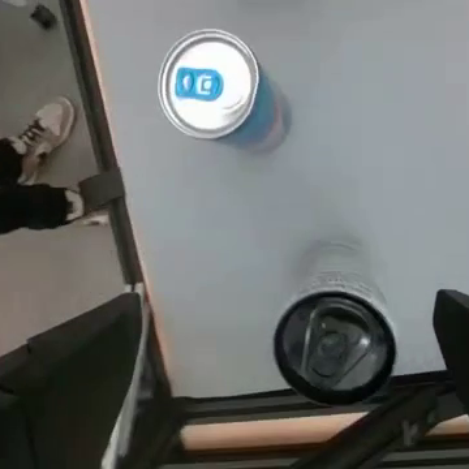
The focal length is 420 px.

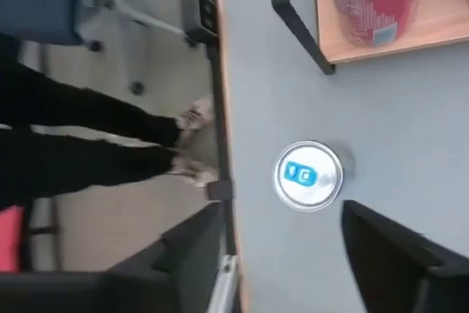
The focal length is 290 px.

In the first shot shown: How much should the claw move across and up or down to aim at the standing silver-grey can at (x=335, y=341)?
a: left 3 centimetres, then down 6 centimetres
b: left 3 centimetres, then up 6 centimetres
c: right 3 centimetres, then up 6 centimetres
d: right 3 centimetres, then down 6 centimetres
d
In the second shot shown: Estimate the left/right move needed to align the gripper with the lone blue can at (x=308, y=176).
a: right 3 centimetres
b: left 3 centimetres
a
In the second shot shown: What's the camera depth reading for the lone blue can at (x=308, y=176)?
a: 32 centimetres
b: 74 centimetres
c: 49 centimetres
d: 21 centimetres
d
